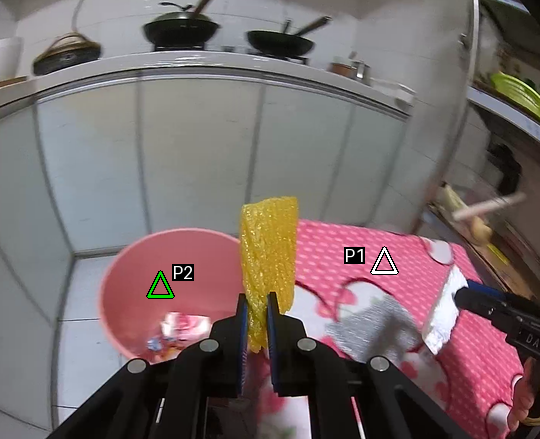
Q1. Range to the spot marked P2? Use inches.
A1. 13.9 inches.

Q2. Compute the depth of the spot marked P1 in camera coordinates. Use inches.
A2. 14.6 inches.

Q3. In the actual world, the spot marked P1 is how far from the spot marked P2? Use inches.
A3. 15.1 inches.

